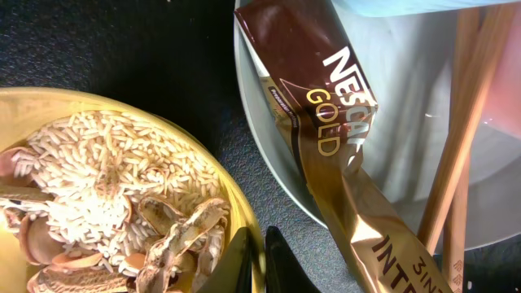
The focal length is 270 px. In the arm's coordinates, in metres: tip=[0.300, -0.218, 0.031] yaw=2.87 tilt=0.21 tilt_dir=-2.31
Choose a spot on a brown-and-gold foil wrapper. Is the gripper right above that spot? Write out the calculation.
Brown-and-gold foil wrapper: at (326, 122)
Spot straight below the gripper: (251, 192)
Error right in the picture ≈ 0.027 m
Error up in the picture ≈ 0.040 m
Picture right, in the arm's axes = (cos(yaw), sin(yaw)) = (cos(2.87), sin(2.87)) = (-0.963, 0.268)
Picture up, in the arm's axes = (-sin(yaw), cos(yaw)) = (-0.268, -0.963)
Move = error right × picture right + error up × picture up = 0.027 × (-0.963, 0.268) + 0.040 × (-0.268, -0.963) = (-0.037, -0.031) m
Target = tip + move = (0.300, -0.218) + (-0.037, -0.031) = (0.263, -0.249) m
Length of the move = √((-0.037)² + (-0.031)²) = 0.048 m
Lined up (within 0.02 m)? 0.048 ≥ 0.02, so no
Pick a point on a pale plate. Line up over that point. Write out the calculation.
Pale plate: at (407, 155)
Spot straight below the gripper: (251, 192)
Error right in the picture ≈ 0.078 m
Error up in the picture ≈ 0.020 m
Picture right, in the arm's axes = (cos(yaw), sin(yaw)) = (cos(2.87), sin(2.87)) = (-0.963, 0.268)
Picture up, in the arm's axes = (-sin(yaw), cos(yaw)) = (-0.268, -0.963)
Move = error right × picture right + error up × picture up = 0.078 × (-0.963, 0.268) + 0.020 × (-0.268, -0.963) = (-0.080, 0.002) m
Target = tip + move = (0.300, -0.218) + (-0.080, 0.002) = (0.220, -0.216) m
Length of the move = √((-0.080)² + 0.002²) = 0.080 m
Lined up before moving (within 0.02 m)? 0.080 ≥ 0.02, so no
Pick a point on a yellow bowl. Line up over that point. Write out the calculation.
Yellow bowl: at (213, 174)
Spot straight below the gripper: (251, 192)
Error right in the picture ≈ -0.017 m
Error up in the picture ≈ 0.017 m
Picture right, in the arm's axes = (cos(yaw), sin(yaw)) = (cos(2.87), sin(2.87)) = (-0.963, 0.268)
Picture up, in the arm's axes = (-sin(yaw), cos(yaw)) = (-0.268, -0.963)
Move = error right × picture right + error up × picture up = -0.017 × (-0.963, 0.268) + 0.017 × (-0.268, -0.963) = (0.012, -0.021) m
Target = tip + move = (0.300, -0.218) + (0.012, -0.021) = (0.312, -0.239) m
Length of the move = √(0.012² + (-0.021)²) = 0.024 m
Lined up before moving (within 0.02 m)? 0.024 ≥ 0.02, so no
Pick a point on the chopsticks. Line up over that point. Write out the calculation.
Chopsticks: at (456, 163)
Spot straight below the gripper: (251, 192)
Error right in the picture ≈ 0.079 m
Error up in the picture ≈ 0.024 m
Picture right, in the arm's axes = (cos(yaw), sin(yaw)) = (cos(2.87), sin(2.87)) = (-0.963, 0.268)
Picture up, in the arm's axes = (-sin(yaw), cos(yaw)) = (-0.268, -0.963)
Move = error right × picture right + error up × picture up = 0.079 × (-0.963, 0.268) + 0.024 × (-0.268, -0.963) = (-0.083, -0.002) m
Target = tip + move = (0.300, -0.218) + (-0.083, -0.002) = (0.217, -0.220) m
Length of the move = √((-0.083)² + (-0.002)²) = 0.083 m
Lined up before moving (within 0.02 m)? 0.083 ≥ 0.02, so no
